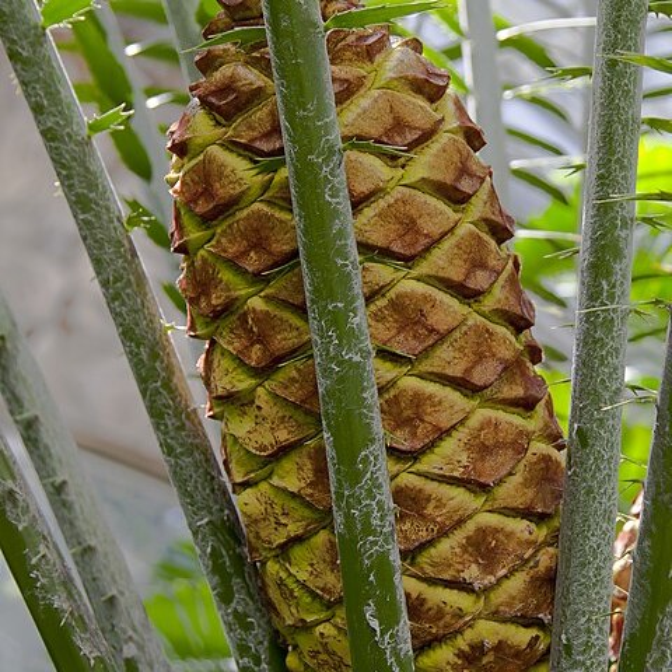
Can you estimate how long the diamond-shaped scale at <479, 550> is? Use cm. 5.4 cm
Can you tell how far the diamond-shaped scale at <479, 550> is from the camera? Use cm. 76.9 cm
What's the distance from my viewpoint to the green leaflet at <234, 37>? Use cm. 73.8 cm
